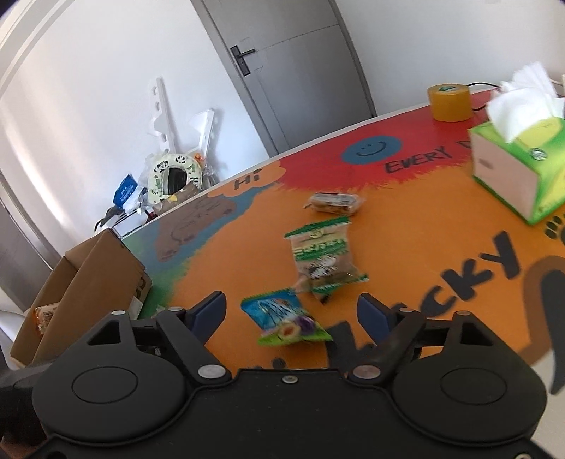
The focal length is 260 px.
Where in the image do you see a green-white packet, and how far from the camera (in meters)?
[323,258], 0.208 meters

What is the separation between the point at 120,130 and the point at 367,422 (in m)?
2.131

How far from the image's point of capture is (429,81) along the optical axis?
879mm

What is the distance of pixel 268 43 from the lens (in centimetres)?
138.9

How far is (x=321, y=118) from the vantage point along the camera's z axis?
1739 mm

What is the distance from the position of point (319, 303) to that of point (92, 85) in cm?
216.9

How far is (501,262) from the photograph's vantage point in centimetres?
15.1

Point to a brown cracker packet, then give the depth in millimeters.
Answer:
[334, 204], 267 millimeters

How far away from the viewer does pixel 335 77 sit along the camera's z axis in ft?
5.161

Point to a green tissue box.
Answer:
[523, 170]

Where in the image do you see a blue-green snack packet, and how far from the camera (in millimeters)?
(284, 320), 151 millimeters

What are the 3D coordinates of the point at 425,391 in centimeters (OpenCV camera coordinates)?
(3.0, 3.5, 4.6)

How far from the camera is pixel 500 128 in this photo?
15.8 cm

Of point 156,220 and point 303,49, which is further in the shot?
point 303,49

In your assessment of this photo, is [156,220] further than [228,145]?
No

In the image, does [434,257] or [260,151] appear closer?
[434,257]

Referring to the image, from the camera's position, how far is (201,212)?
1.418 ft

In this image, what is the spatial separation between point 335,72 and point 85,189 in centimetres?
221.4

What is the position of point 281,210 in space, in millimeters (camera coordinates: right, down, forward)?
(-11, -28, 330)

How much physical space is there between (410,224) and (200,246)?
0.262 m

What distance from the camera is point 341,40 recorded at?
55.62 inches
